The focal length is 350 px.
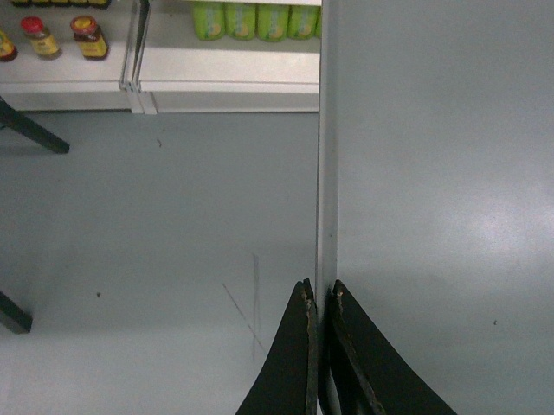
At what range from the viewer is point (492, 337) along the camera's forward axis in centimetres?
10.3

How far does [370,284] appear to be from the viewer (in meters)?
0.103

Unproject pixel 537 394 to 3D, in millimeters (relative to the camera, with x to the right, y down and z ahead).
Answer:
(73, 54, 103)

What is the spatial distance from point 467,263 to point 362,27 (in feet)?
0.293

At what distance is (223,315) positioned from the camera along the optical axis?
88.2 centimetres

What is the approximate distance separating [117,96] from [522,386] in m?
1.192

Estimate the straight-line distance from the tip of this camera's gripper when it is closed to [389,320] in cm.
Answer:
2.3

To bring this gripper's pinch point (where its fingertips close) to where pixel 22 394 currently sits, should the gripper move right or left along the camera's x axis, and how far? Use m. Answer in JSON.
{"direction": "left", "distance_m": 0.602}

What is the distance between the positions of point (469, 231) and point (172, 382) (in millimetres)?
881

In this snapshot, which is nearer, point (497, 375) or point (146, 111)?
point (497, 375)

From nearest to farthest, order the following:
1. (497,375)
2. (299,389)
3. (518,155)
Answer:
(299,389), (497,375), (518,155)

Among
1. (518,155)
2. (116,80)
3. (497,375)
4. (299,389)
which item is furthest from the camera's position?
(116,80)

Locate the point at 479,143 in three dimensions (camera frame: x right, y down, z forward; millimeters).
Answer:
(66, -24, 121)

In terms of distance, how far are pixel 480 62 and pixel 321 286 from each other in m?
0.102

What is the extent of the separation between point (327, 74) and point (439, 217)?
0.201ft

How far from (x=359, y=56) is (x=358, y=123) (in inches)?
0.99

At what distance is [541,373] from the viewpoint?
0.106 meters

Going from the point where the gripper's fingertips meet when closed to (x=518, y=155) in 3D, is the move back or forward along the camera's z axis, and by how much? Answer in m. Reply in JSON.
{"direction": "forward", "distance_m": 0.025}

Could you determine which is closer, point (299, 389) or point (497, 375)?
point (299, 389)

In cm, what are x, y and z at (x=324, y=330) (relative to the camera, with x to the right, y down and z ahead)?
(0.9, 2.9, 8.8)

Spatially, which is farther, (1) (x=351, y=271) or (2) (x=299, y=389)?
(1) (x=351, y=271)

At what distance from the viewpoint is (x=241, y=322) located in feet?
2.881

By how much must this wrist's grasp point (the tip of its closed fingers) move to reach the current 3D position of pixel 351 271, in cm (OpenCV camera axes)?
(1.0, -0.6, 0.3)

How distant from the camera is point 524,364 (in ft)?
0.345

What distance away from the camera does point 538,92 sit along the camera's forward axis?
0.434ft

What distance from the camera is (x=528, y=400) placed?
10.1 centimetres

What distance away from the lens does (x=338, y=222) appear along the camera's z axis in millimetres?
107
